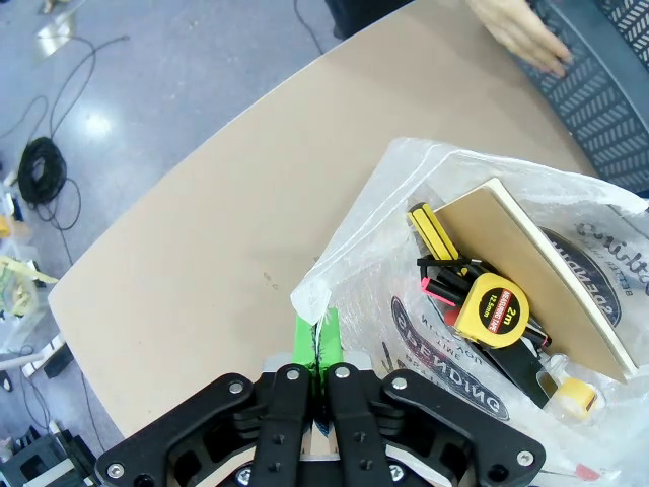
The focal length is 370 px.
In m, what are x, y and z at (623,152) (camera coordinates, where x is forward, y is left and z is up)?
(0.268, -0.296, 0.094)

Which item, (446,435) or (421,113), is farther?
(421,113)

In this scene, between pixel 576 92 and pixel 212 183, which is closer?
pixel 576 92

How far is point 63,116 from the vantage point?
57.77 inches

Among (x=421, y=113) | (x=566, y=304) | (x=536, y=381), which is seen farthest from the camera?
(x=421, y=113)

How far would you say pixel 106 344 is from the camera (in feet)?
1.376

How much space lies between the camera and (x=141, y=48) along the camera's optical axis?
1402mm

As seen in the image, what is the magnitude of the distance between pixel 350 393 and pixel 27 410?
8.260 feet

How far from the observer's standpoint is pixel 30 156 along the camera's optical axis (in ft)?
4.849

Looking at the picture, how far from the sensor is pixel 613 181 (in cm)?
31.6

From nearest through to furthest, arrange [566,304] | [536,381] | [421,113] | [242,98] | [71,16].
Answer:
[566,304] < [536,381] < [421,113] < [242,98] < [71,16]

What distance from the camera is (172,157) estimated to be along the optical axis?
1.368m

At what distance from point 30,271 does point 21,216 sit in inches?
18.01

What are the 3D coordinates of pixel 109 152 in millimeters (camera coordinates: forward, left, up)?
(1416, 956, 426)

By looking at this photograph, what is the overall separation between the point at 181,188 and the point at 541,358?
0.416 meters

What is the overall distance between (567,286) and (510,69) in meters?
0.284

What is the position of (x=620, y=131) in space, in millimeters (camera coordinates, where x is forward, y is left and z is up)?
(251, -278, 109)

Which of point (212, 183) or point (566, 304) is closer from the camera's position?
point (566, 304)

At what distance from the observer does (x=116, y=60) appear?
4.664ft

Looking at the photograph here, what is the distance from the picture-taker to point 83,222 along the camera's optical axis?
1437 mm

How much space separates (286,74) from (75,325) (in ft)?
3.904

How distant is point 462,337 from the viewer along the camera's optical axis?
298 mm

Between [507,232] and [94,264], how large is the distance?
1.528 ft
